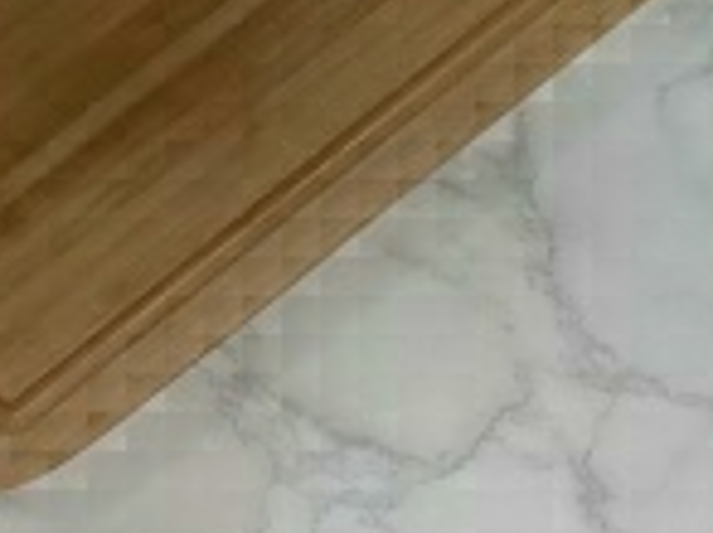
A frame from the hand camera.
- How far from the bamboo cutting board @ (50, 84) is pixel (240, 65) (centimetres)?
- roughly 5.7cm
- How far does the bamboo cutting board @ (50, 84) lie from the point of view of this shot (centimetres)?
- roughly 43.8cm
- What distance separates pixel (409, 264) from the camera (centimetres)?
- roughly 45.7cm
